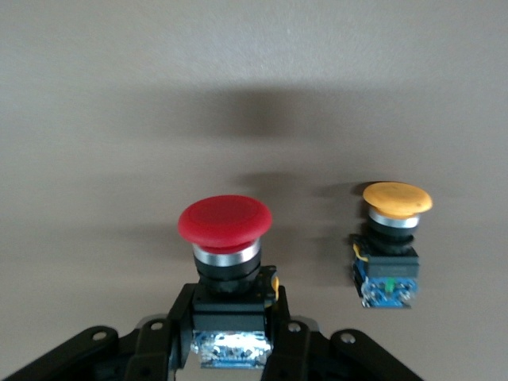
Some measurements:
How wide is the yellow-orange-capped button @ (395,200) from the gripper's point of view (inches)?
Approximately 1.5 inches.
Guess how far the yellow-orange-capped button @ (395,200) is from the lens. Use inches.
Around 7.3 inches.
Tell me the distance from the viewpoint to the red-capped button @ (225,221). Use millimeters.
It's 130 millimeters away.
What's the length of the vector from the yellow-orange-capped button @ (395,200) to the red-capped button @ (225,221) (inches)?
Estimated: 4.5 inches.
